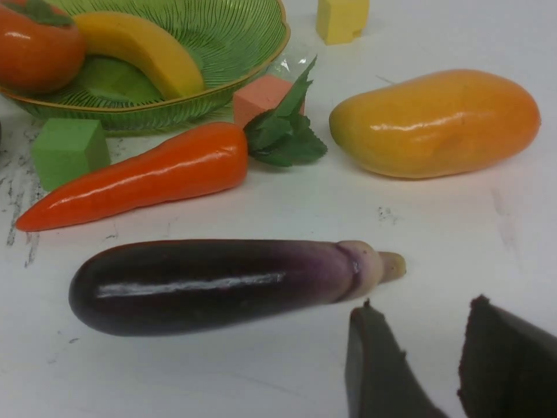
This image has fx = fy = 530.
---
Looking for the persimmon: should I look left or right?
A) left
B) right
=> A) left
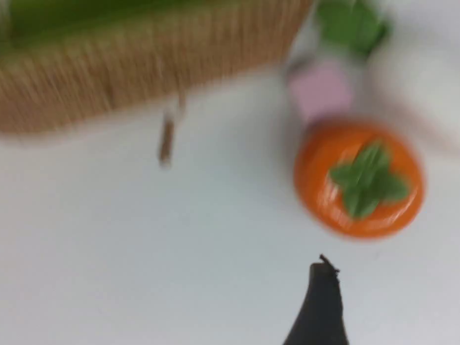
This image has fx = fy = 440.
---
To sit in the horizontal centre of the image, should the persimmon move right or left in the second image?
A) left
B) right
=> A) left
